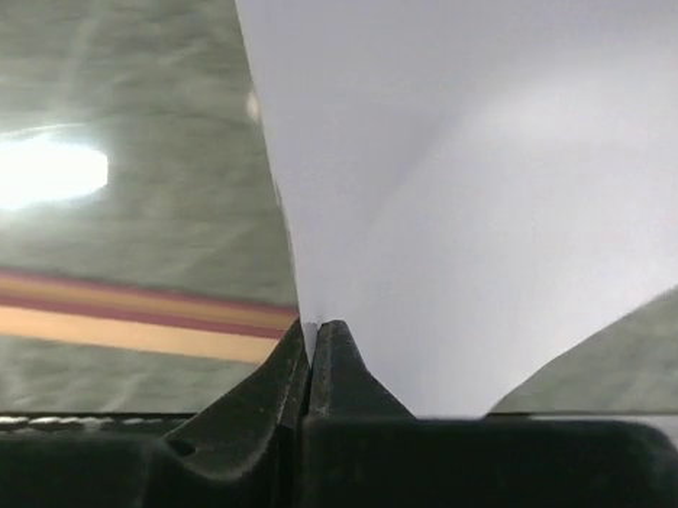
[INFO] extra depth of the surface at column 626, row 28 over the surface at column 373, row 456 (centimetres): 22.7
[INFO] farther from camera (the surface at column 22, row 371 vs the surface at column 590, row 97): surface at column 22, row 371
[INFO] measured distance the surface at column 541, row 2 to the surface at column 373, row 456 (centimetres): 24.7
[INFO] sensor-to-surface at column 541, row 2 distance (centimetres): 24.1
[INFO] the surface at column 626, row 28–the surface at column 590, row 97 distance (centimetres): 3.2
[INFO] the surface at column 378, row 275 depth from viewpoint (centimetres): 24.9
[INFO] real distance the surface at column 430, row 159 to the surface at column 22, row 371 (centimetres): 22.1
